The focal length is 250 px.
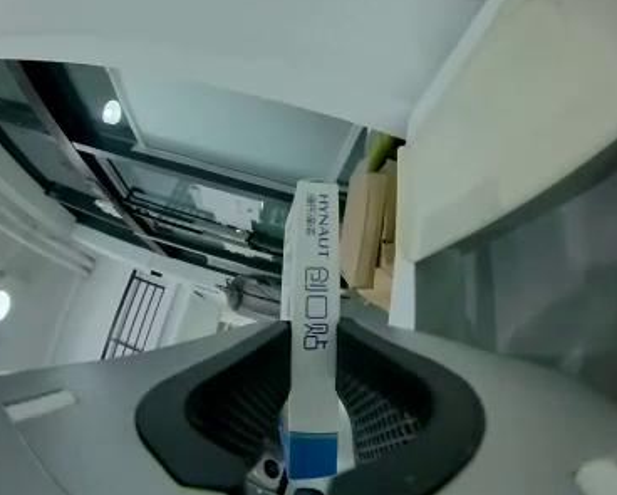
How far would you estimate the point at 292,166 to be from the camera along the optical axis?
1267 millimetres

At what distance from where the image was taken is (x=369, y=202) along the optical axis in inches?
19.68

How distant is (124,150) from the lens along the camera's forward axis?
52.66 inches

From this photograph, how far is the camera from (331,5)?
318mm

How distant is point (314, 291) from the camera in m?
0.113

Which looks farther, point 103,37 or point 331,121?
point 331,121

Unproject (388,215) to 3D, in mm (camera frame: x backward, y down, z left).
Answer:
(-498, -61, -161)

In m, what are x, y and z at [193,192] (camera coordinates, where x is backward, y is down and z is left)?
(-1.678, -0.368, 0.810)

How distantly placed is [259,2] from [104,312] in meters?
5.483

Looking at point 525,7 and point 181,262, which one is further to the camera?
point 181,262

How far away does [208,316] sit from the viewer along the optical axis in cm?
441.6

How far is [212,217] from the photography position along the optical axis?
2006 millimetres

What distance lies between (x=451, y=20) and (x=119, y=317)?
17.899 ft

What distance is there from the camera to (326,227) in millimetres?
114

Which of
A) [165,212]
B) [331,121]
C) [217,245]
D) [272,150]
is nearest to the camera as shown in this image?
[331,121]

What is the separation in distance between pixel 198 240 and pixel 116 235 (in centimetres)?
197.3

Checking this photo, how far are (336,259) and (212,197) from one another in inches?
68.18

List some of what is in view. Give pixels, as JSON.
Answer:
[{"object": "grey translucent wall", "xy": [612, 262]}]
